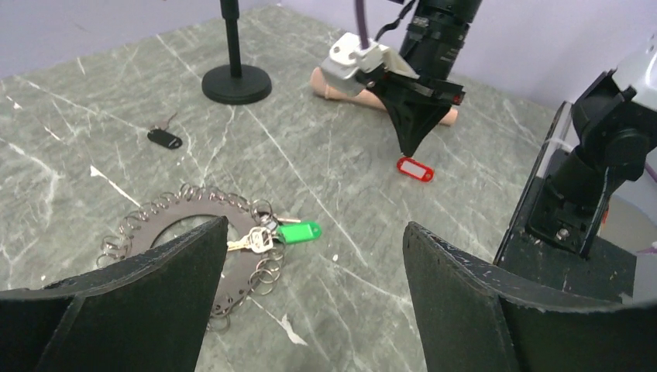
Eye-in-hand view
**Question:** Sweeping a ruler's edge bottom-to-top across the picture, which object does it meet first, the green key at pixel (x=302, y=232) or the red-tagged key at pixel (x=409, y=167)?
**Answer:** The green key.

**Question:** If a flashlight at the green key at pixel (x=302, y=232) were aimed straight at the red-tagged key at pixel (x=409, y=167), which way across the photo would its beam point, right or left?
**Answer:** Right.

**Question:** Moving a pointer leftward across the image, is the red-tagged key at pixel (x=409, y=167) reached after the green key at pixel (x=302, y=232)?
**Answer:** No.

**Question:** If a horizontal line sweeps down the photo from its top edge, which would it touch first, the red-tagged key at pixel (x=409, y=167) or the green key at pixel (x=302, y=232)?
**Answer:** The red-tagged key.

